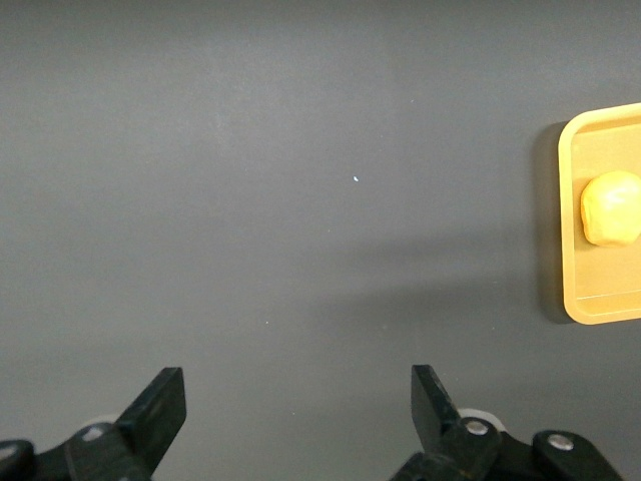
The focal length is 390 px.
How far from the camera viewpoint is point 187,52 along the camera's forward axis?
0.461m

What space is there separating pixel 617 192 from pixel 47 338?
754 millimetres

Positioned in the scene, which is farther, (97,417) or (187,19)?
(97,417)

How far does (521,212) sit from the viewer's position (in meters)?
0.491

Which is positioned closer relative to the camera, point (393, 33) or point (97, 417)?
point (393, 33)

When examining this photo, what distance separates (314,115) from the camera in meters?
0.473

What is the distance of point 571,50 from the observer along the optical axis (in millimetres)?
452

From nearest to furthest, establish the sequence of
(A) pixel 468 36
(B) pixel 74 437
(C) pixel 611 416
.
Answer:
(B) pixel 74 437 → (A) pixel 468 36 → (C) pixel 611 416

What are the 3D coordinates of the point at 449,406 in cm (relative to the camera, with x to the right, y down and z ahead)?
(3.8, 4.9, 11.8)

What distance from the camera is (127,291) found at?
0.521m

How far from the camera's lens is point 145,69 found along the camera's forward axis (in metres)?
0.465

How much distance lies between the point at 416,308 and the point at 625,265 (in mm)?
273

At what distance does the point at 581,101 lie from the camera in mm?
463

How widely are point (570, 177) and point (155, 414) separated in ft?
1.631

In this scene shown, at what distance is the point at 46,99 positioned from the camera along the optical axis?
47.4 centimetres

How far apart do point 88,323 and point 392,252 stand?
0.425 meters

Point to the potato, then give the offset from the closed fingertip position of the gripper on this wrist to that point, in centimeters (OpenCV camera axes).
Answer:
[611,207], offset (34.4, -10.5, 28.1)

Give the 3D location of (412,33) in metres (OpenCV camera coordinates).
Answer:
(0.104, -0.248, 0.452)
